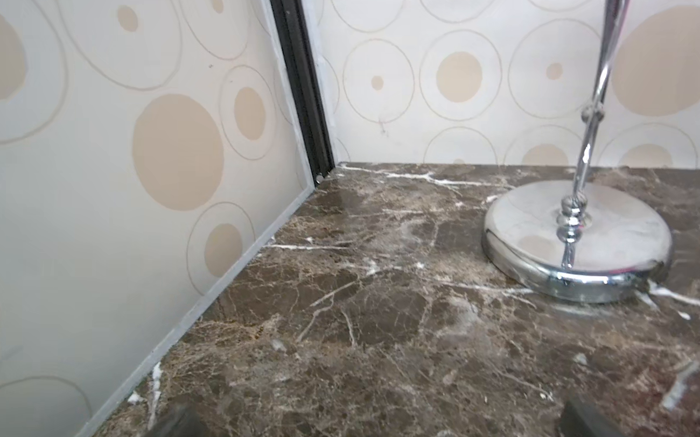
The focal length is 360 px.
Measured from the camera, point x=251, y=317 is 30.4 centimeters away.
Comparing point x=417, y=97 and point x=409, y=418, the smaller distance from the camera belongs to point x=409, y=418.
In camera coordinates, point x=49, y=161 has a depth of 26.9 centimeters.
The depth at point x=468, y=46 is 43.0 centimeters.
Point x=476, y=345 is at a depth of 24.0 centimeters.
From where the picture was taken, point x=693, y=357 is about 20.1 centimeters away.
